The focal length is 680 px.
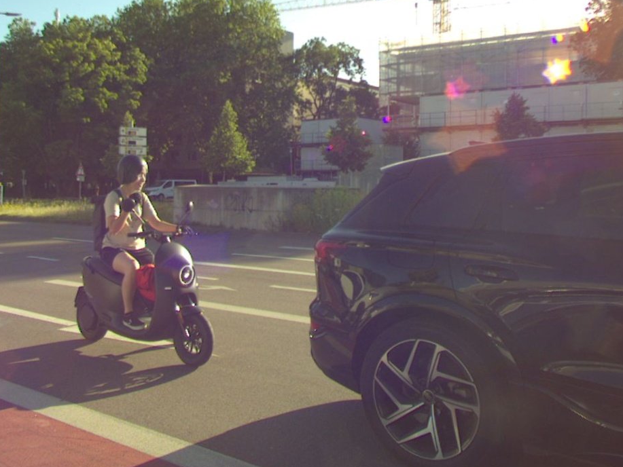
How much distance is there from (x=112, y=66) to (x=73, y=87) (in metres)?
5.49

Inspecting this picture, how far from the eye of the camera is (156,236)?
5404 millimetres

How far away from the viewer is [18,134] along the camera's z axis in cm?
5757

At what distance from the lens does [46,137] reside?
199ft

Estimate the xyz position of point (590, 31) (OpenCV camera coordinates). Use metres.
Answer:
(24.75, -17.63, 61.45)

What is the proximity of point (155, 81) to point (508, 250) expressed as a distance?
70.8 metres

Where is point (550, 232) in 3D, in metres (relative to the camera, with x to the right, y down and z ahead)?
(1.08, -0.01, 3.19)

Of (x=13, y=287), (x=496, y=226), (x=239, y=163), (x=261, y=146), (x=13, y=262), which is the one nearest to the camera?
(x=496, y=226)

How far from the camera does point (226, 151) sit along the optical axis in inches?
1589

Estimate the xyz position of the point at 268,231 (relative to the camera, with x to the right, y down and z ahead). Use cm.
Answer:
(-109, -5, 1662)

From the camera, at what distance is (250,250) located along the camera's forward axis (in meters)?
13.8

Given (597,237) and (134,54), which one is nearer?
(597,237)

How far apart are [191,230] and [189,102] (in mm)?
69047

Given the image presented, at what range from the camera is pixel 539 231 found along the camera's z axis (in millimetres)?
3192

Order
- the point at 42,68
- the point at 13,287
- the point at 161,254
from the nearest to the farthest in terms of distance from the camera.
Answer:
the point at 161,254 → the point at 13,287 → the point at 42,68

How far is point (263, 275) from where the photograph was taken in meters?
10.3

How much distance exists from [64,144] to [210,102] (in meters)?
19.3

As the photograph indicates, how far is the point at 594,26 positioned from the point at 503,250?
64.8m

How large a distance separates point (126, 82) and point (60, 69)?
6374 millimetres

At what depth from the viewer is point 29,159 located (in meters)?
66.3

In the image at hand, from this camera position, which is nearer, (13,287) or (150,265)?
(150,265)

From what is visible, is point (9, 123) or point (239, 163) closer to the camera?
point (239, 163)

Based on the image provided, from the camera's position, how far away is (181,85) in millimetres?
70768
